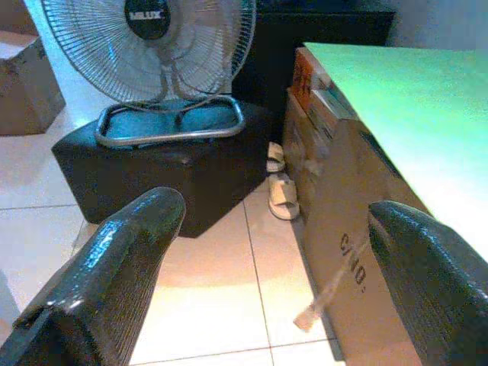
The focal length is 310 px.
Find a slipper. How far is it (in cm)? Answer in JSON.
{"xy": [284, 205], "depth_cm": 101.9}
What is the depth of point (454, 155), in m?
0.394
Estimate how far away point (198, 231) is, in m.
0.931
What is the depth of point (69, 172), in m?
0.822
